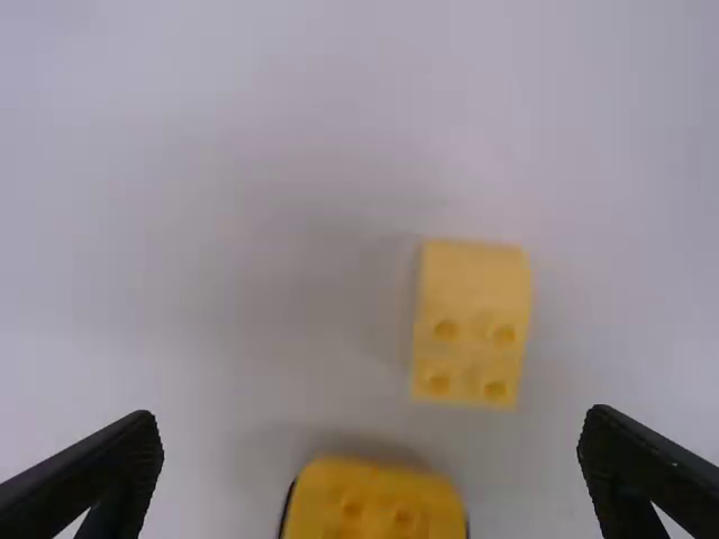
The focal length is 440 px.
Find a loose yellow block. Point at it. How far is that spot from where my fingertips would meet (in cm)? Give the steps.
Where the fingertips would meet: at (371, 432), depth ~ 9.5 cm
Loose yellow block: at (471, 320), depth ~ 13.5 cm
Ahead = object depth - fingertip depth = 13.5 - 9.5 = 4.0 cm
Right of the fingertips ~ 3.1 cm
Down from the fingertips ~ -2.0 cm
Total distance = sqrt(ahead**2 + right**2 + down**2) = sqrt(4.0**2 + 3.1**2 + (-2.0)**2) = 5.4 cm
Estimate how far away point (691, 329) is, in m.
0.154
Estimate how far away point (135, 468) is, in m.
0.085
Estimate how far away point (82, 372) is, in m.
0.171
